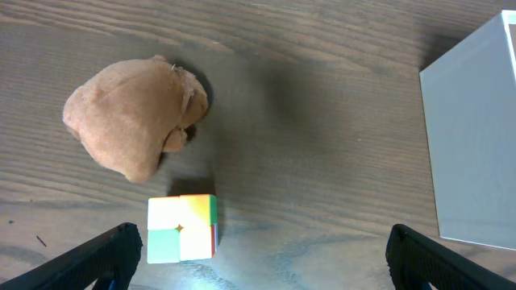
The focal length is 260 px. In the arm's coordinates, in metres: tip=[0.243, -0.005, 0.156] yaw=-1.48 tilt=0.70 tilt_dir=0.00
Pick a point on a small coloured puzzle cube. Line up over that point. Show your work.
Small coloured puzzle cube: pixel (181, 228)
Going straight down, the gripper lands at: (246, 221)
Offset right in the image ≈ -0.053 m
Offset up in the image ≈ -0.004 m
Image right, in the arm's axes = (cos(yaw), sin(yaw)) = (cos(-1.48), sin(-1.48)) = (0.091, -0.996)
Image up, in the arm's axes = (-sin(yaw), cos(yaw)) = (0.996, 0.091)
Move = offset right × image right + offset up × image up = -0.053 × (0.091, -0.996) + (-0.004) × (0.996, 0.091) = (-0.009, 0.052) m
New position = tip + move = (0.243, -0.005) + (-0.009, 0.052) = (0.234, 0.047) m
Distance to move = √((-0.009)² + 0.052²) = 0.053 m
Lined up to begin with (within 0.02 m)? 0.053 ≥ 0.02, so no
